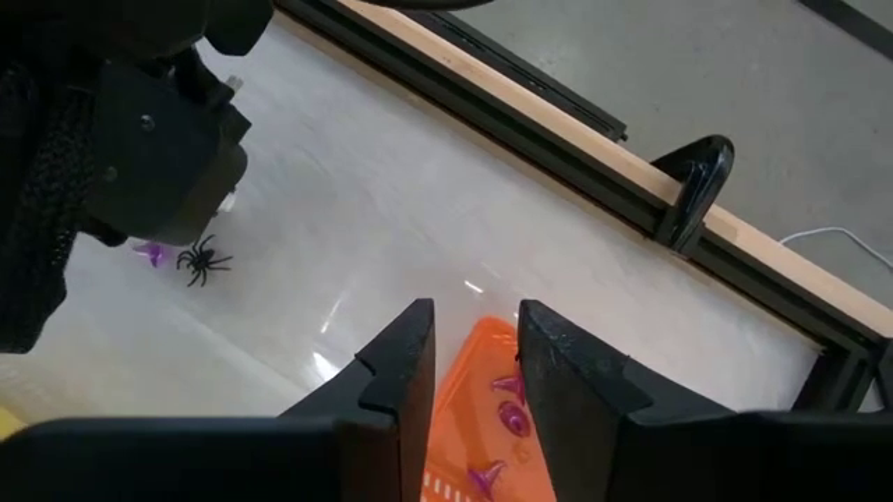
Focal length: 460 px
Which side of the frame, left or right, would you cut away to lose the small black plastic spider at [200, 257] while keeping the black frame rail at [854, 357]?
Left

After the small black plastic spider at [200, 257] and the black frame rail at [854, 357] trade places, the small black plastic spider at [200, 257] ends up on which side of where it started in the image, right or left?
Right

